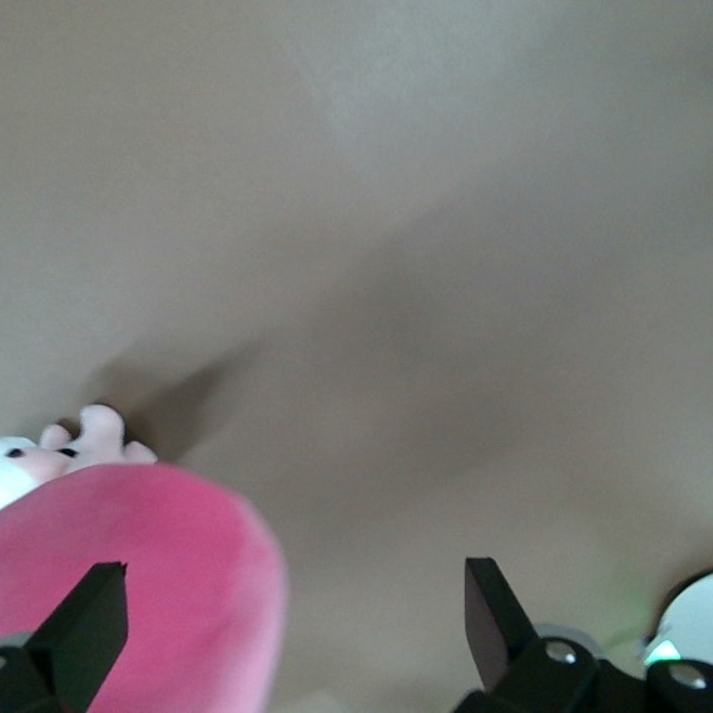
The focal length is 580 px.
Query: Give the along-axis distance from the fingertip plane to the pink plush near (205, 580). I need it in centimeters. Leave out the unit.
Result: 2.2
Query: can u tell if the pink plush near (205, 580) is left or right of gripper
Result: left
